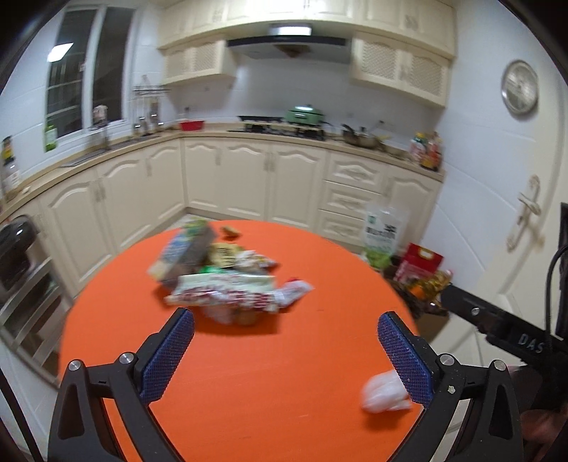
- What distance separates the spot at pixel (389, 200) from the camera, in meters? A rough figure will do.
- about 1.6 m
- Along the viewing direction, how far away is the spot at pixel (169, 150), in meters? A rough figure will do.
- about 1.6 m
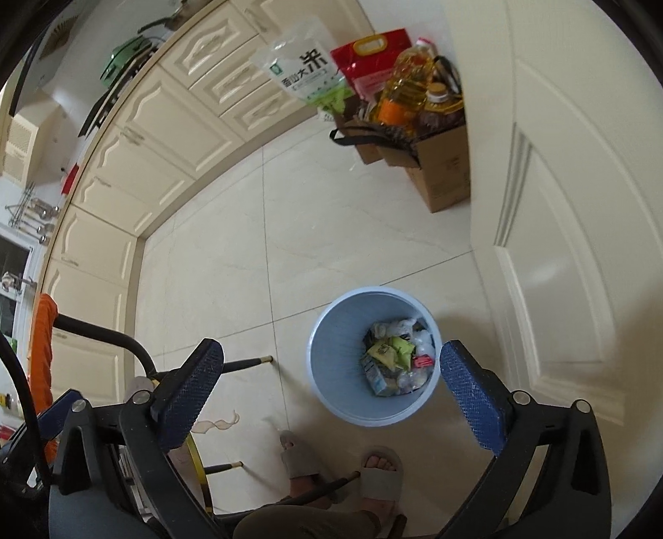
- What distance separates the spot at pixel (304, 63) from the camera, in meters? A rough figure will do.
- about 0.8 m
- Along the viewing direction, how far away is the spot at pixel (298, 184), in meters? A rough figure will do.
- about 1.0 m
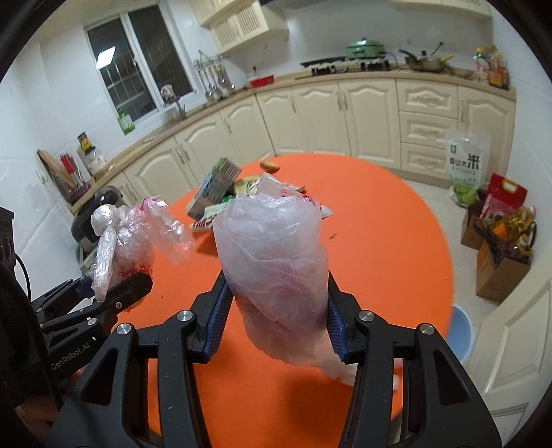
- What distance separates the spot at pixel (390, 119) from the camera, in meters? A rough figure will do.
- about 1.1 m
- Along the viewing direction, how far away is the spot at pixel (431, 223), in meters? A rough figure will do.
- about 0.2 m
